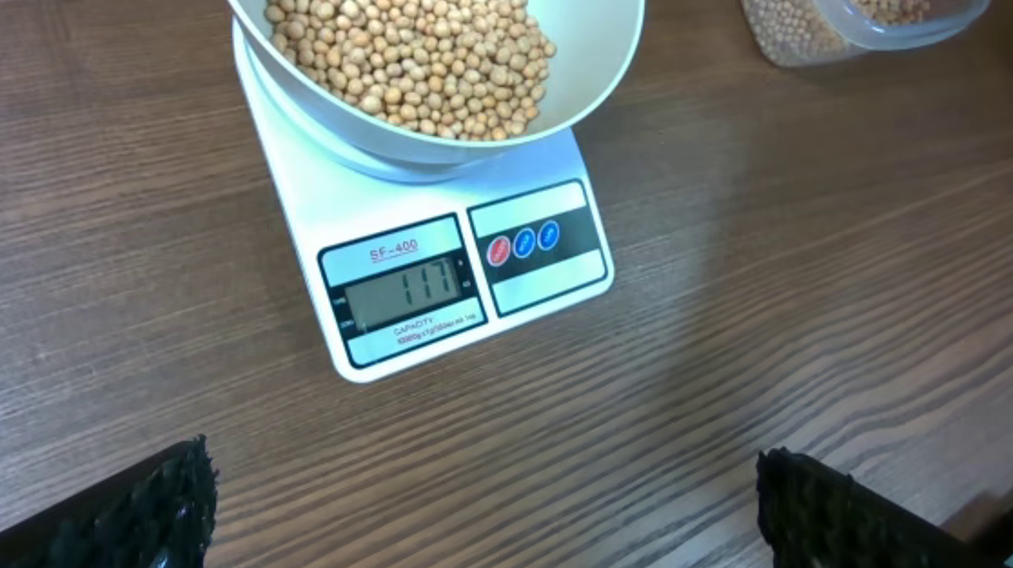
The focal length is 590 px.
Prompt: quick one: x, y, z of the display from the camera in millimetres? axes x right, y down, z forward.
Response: [-45, 11, 269]

